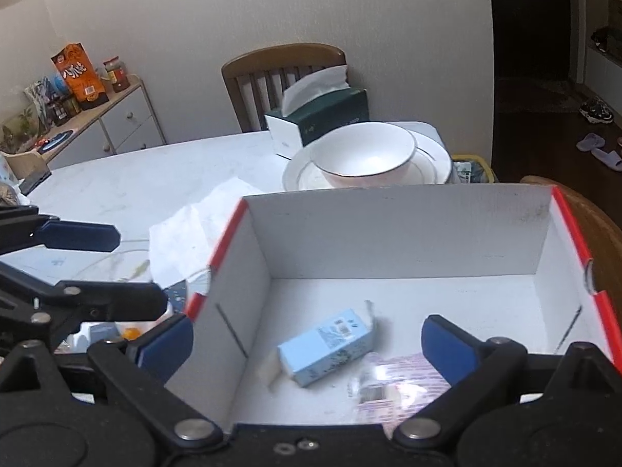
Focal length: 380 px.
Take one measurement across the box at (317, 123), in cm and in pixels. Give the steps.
Physical size ~ 16.2 cm
Endpoints: (271, 137), (367, 108)
Size in the image = sqrt((367 - 271)**2 + (137 - 108)**2) = 100 px
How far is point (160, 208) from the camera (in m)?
0.573
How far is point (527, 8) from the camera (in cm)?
211.1
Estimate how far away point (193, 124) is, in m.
1.439
